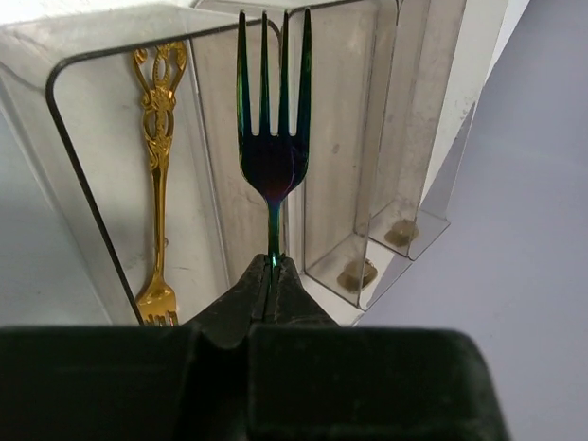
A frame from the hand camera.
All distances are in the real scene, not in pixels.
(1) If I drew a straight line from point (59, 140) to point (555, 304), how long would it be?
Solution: I get 54.6cm.
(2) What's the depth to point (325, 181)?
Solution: About 30.2cm.
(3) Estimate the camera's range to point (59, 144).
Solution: Estimated at 14.6cm.
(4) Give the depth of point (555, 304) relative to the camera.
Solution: It's about 46.5cm away.
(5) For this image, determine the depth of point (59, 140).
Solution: Its depth is about 14.6cm.
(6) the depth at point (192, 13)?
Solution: It's 15.3cm away.
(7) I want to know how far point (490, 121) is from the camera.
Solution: 54.2cm or so.
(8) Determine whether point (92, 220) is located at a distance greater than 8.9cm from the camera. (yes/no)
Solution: yes
